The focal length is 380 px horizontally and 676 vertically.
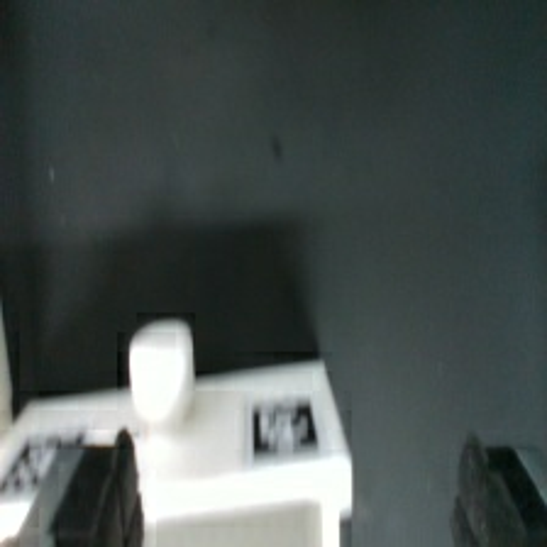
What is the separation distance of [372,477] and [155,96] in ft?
0.39

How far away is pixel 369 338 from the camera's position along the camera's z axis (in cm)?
15.3

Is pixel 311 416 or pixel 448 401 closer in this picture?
pixel 311 416

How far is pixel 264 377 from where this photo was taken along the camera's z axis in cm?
15.0

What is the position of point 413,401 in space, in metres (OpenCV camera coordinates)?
(0.056, 0.030, 0.157)

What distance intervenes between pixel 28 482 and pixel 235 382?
6.9 cm

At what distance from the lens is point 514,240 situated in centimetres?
15.2

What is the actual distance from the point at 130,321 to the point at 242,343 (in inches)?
1.67

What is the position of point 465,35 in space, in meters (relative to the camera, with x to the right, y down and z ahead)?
(0.068, -0.048, 0.141)

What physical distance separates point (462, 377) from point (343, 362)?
0.163 ft

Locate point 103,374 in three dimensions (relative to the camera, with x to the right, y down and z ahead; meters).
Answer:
(-0.066, 0.023, 0.148)

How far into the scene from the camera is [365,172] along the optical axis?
145 mm

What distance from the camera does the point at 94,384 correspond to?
0.485ft

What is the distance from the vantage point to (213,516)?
0.16 meters

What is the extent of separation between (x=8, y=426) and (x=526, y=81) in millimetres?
205

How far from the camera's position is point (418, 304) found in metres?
0.15

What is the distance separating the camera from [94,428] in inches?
5.30

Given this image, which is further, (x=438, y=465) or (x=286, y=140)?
(x=438, y=465)

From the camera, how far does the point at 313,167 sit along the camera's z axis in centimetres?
14.3
